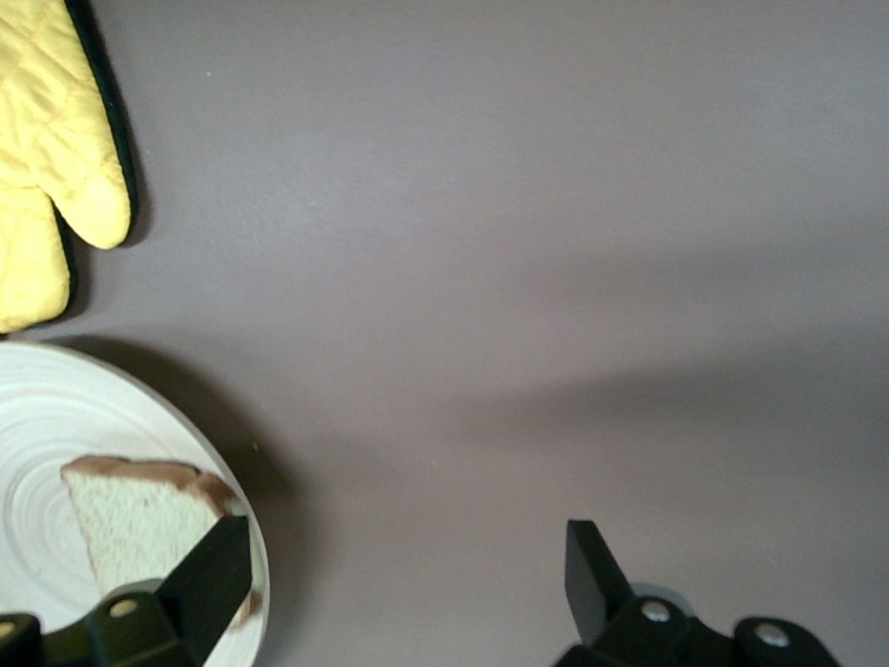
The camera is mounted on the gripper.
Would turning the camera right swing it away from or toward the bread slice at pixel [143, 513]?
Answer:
away from
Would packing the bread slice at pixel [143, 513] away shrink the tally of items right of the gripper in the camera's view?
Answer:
no
